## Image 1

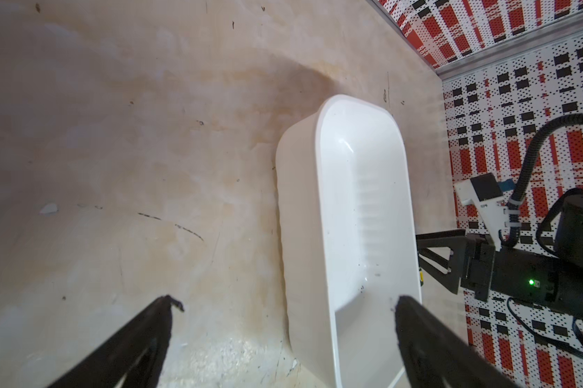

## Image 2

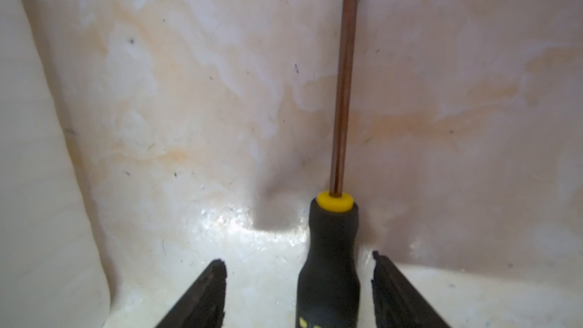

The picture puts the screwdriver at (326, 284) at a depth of 8 centimetres.
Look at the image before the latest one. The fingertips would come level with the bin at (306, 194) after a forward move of 10 centimetres.
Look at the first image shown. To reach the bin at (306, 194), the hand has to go right.
